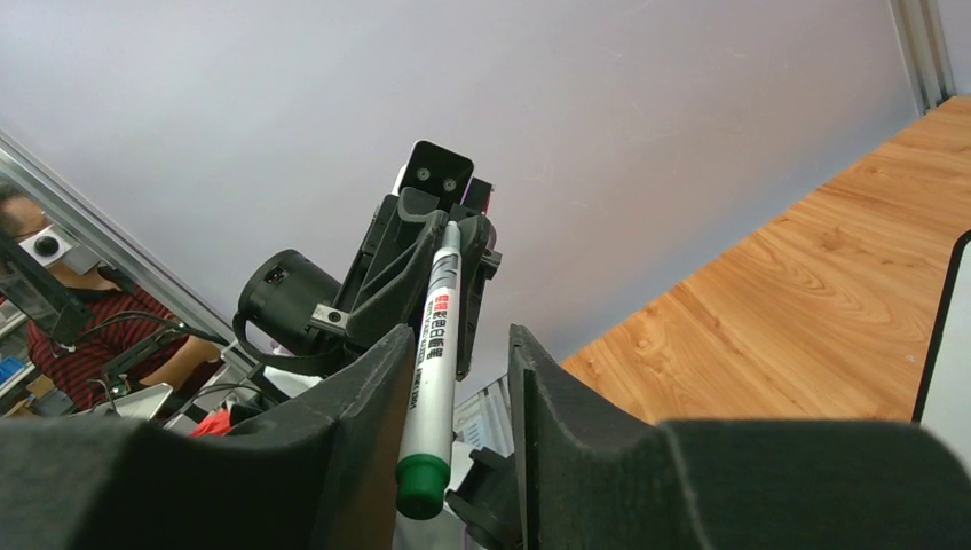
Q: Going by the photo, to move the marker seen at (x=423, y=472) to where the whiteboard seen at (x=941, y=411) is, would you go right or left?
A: Right.
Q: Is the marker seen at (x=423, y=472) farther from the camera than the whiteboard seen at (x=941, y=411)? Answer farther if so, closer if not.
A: Closer.
